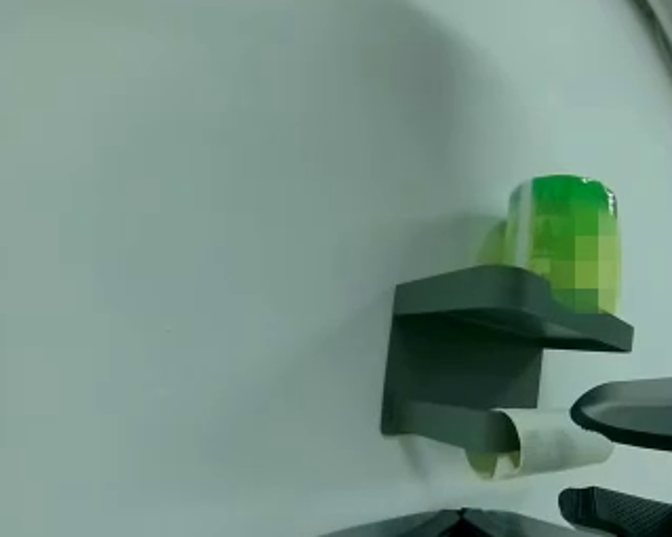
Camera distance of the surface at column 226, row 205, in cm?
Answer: 18.6 centimeters
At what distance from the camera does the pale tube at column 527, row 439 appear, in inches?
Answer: 4.5 inches
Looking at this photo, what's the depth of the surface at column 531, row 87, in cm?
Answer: 30.4 centimeters
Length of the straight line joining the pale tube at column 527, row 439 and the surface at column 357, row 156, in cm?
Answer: 19.6 centimeters
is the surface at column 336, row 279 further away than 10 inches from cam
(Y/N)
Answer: N
